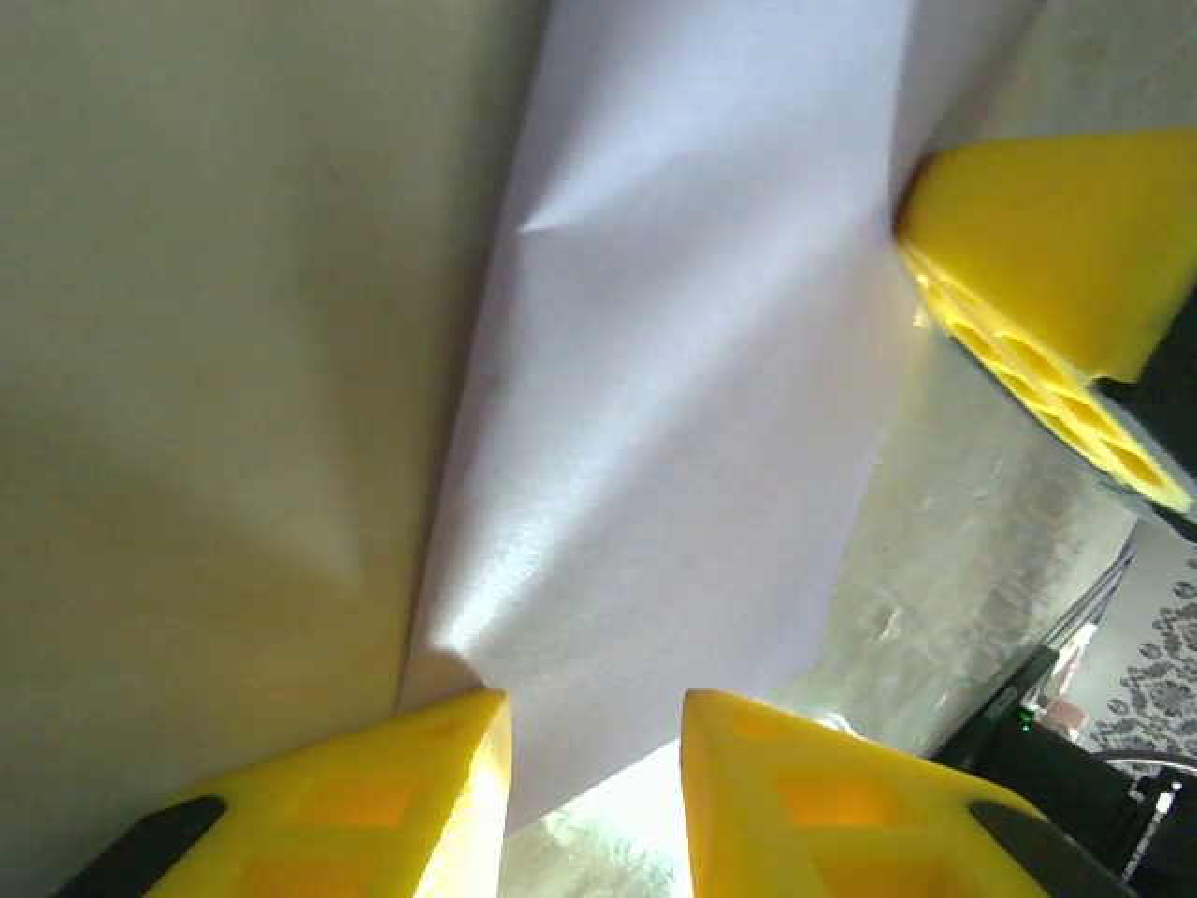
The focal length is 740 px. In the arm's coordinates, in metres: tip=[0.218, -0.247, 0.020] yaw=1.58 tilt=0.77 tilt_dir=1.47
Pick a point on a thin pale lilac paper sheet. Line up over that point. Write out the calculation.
Thin pale lilac paper sheet: pixel (692, 341)
Spot straight below the gripper: (546, 684)
Offset right in the picture ≈ 0.024 m
Offset up in the picture ≈ 0.043 m
Picture right, in the arm's axes = (cos(yaw), sin(yaw)) = (cos(1.58), sin(1.58)) = (-0.009, 1.000)
Picture up, in the arm's axes = (-sin(yaw), cos(yaw)) = (-1.000, -0.009)
Move = offset right · picture right + offset up · picture up = 0.024 · (-0.009, 1.000) + 0.043 · (-1.000, -0.009) = (-0.043, 0.024) m
New position = tip + move = (0.218, -0.247) + (-0.043, 0.024) = (0.175, -0.223) m
Length of the move = √((-0.043)² + 0.024²) = 0.049 m
Lined up already (within 0.02 m)? 0.049 ≥ 0.02, so no
